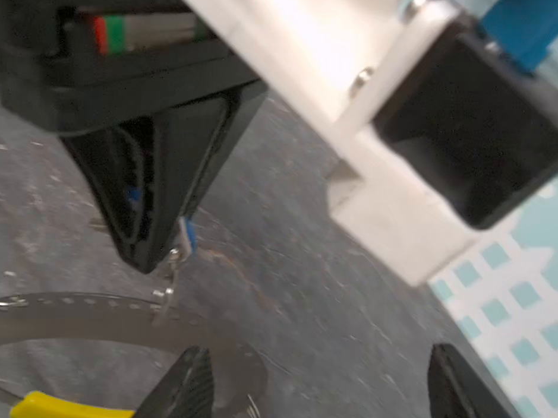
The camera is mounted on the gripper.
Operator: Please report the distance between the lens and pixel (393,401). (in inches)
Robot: 16.5
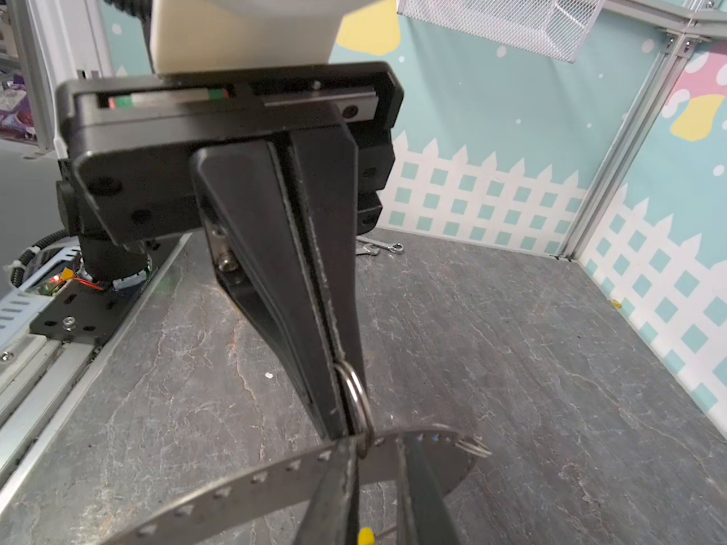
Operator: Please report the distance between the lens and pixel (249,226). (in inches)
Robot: 3.9
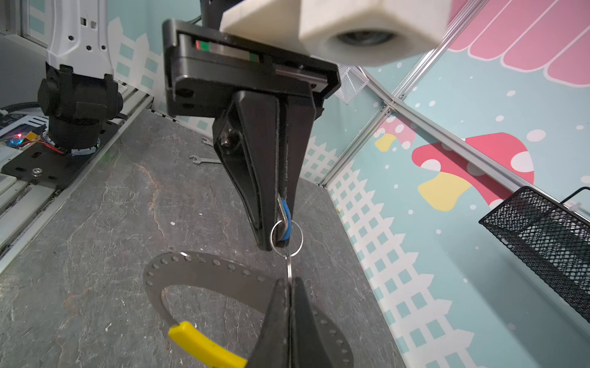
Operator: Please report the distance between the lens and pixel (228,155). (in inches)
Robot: 5.5
